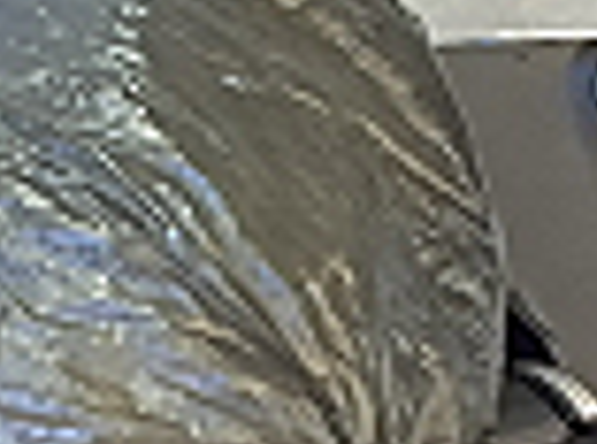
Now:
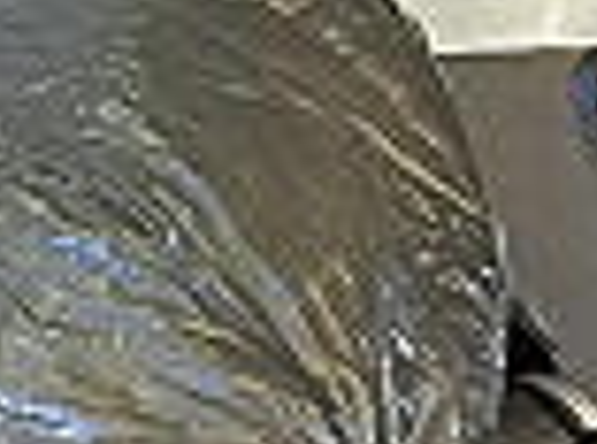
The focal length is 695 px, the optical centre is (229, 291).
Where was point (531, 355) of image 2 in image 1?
[529, 347]
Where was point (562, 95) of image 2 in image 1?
[559, 87]
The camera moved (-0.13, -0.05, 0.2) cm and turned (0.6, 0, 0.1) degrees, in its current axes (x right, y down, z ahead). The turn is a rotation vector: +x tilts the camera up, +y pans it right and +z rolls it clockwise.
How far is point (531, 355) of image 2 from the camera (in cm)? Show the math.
In image 1: (529, 347)
Lens distortion: small
Without the rotation = (529, 347) rotated by (-0.6, 0, -0.1) degrees = (529, 354)
Disparity in x = 529 - 531 = -2 px, too small to triangulate
Depth by eye ~ 43.1 cm
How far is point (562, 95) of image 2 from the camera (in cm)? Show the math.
In image 1: (559, 87)
Lens distortion: small
Without the rotation = (559, 87) rotated by (-0.6, 0, -0.1) degrees = (558, 94)
Disparity in x = 558 - 562 = -4 px, too small to triangulate
Depth by eye ~ 54.0 cm
